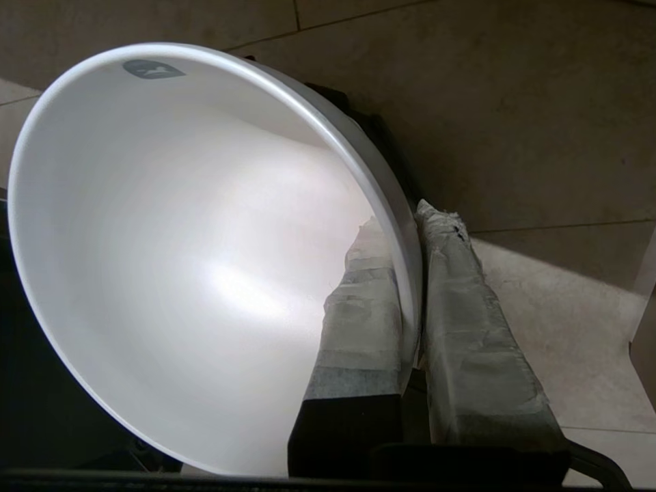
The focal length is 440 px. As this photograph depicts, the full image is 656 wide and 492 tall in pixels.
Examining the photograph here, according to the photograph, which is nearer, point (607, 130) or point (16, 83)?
point (607, 130)

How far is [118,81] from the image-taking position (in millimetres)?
113

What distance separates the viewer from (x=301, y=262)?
16.2 centimetres

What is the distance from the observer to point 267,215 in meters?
0.160

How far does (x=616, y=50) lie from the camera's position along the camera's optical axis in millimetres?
526

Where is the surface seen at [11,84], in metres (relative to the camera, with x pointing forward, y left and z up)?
(0.938, 0.627, 0.322)

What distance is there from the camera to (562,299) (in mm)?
622

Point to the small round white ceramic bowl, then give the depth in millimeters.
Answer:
(192, 259), 164 millimeters

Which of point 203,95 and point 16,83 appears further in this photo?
point 16,83

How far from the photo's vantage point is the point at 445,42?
0.605m

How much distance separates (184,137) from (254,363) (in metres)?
0.080

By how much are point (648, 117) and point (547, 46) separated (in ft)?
0.529

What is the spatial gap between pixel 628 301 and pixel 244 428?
2.081 ft

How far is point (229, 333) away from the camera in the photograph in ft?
0.539

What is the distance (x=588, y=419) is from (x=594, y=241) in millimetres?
286

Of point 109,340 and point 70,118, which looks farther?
point 109,340

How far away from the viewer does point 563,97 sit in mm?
562

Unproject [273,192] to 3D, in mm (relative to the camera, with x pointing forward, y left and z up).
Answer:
(156, 18, 19)
